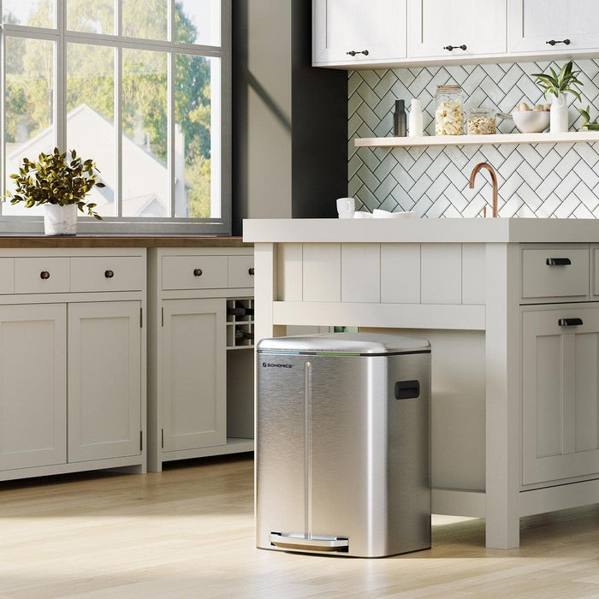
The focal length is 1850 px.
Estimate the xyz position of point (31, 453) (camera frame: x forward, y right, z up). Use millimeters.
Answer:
(6506, -945, -541)

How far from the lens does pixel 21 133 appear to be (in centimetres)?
750

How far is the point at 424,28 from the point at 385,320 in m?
2.96

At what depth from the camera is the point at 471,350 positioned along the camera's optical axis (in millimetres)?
5085

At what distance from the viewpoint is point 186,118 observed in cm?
841

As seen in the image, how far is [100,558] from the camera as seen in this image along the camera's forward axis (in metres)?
4.80

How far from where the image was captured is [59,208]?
278 inches

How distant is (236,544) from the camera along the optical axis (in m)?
5.05

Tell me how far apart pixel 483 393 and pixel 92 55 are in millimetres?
3393

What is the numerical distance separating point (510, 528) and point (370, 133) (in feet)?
12.8

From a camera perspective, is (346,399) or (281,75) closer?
(346,399)

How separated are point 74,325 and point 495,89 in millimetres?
2402

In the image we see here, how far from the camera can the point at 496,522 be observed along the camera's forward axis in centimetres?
493

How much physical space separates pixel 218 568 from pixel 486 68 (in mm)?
4013

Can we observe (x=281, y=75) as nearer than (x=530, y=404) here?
No

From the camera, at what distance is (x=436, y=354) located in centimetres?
519

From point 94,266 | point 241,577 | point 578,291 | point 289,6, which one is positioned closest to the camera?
point 241,577

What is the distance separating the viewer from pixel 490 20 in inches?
300

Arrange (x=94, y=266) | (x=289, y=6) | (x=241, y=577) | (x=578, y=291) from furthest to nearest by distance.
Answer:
1. (x=289, y=6)
2. (x=94, y=266)
3. (x=578, y=291)
4. (x=241, y=577)

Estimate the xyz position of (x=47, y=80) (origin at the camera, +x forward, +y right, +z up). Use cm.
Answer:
(765, -104, 91)

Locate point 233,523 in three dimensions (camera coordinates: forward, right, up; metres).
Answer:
(5.51, -0.20, -0.67)

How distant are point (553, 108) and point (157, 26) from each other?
5.99 ft

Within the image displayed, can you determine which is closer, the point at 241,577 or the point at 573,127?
the point at 241,577
